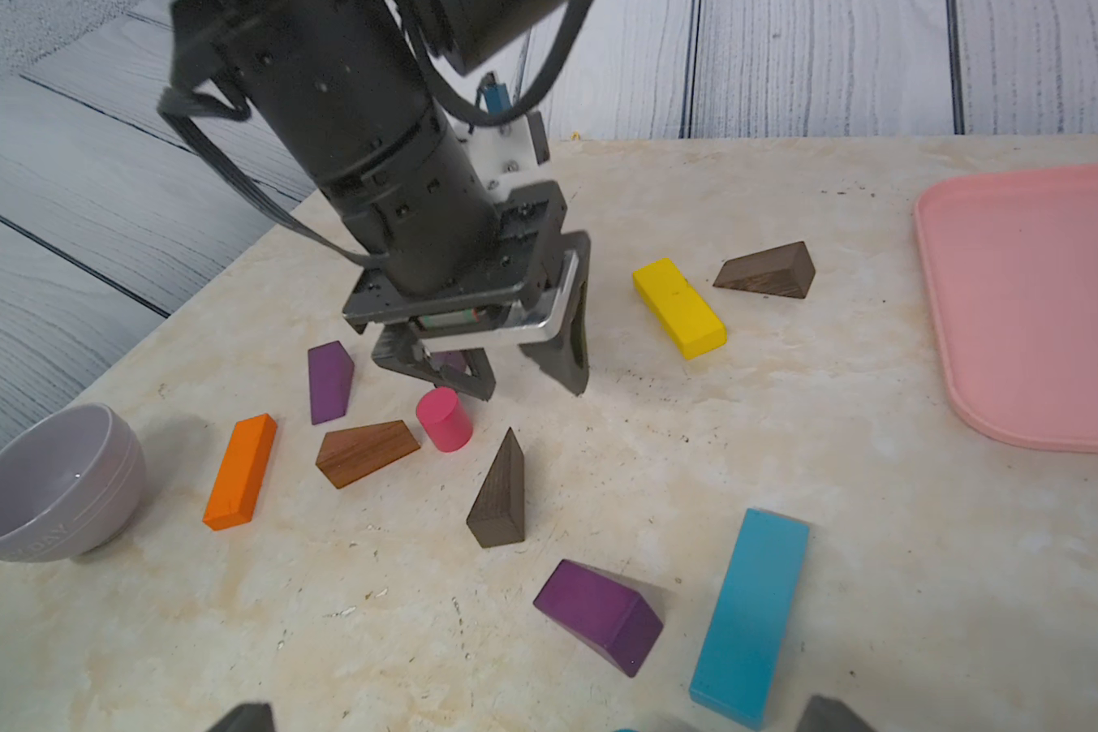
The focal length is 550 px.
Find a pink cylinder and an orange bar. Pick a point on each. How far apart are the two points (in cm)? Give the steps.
Pink cylinder: pixel (441, 414), depth ≈ 35.5 cm
Orange bar: pixel (235, 495), depth ≈ 38.2 cm
Difference in the image plane ≈ 15.8 cm
Depth difference = 38.2 − 35.5 = 2.7 cm
Distance = √(difference in the image plane² + depth difference²) = √(15.8² + 2.7²) = 16.0 cm
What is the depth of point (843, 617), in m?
0.244
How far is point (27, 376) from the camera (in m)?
0.583
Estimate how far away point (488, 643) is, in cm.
28.2
